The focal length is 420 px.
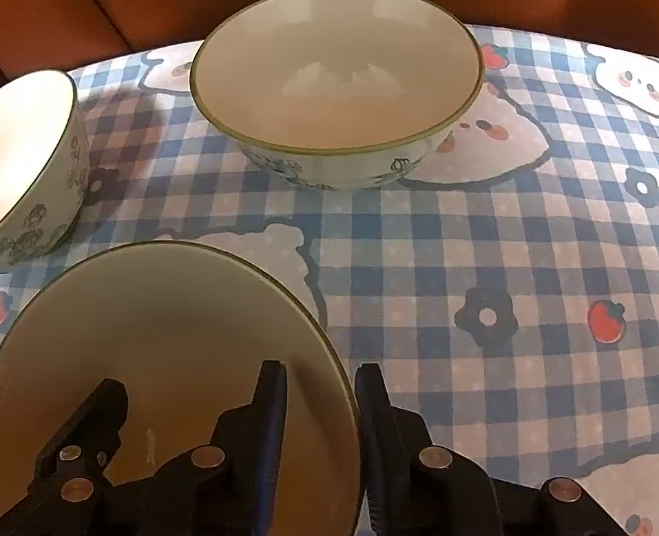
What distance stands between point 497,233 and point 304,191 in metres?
0.101

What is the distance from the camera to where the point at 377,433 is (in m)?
0.086

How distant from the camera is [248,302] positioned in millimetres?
125

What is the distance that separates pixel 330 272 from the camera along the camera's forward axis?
196mm

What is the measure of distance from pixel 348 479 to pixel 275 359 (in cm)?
4.4

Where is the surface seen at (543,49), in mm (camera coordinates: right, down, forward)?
(157, -159, 251)

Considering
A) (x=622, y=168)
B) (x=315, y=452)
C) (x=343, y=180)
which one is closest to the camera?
(x=315, y=452)

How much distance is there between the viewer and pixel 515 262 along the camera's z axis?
19.1 cm

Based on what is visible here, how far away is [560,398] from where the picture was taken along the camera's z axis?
161 millimetres

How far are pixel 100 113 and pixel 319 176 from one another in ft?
0.680

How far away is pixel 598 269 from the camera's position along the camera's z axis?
7.30 inches

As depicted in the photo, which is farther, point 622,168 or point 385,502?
point 622,168

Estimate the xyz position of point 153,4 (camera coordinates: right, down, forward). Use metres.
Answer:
(-0.130, -0.198, 0.254)

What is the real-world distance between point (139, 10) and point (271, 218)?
21.2cm

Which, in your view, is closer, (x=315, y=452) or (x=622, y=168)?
(x=315, y=452)

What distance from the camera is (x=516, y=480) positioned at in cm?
14.9

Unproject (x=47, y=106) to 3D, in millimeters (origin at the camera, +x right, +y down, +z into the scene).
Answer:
(-158, -92, 188)

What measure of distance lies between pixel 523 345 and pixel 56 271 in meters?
0.248

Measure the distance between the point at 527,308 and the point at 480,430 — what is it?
0.060 metres

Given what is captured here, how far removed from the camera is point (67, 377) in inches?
5.01

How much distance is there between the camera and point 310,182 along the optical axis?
0.547ft

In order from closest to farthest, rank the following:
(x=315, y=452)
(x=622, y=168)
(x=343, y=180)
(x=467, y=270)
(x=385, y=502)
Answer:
(x=385, y=502) < (x=315, y=452) < (x=343, y=180) < (x=467, y=270) < (x=622, y=168)

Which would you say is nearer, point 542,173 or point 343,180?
point 343,180
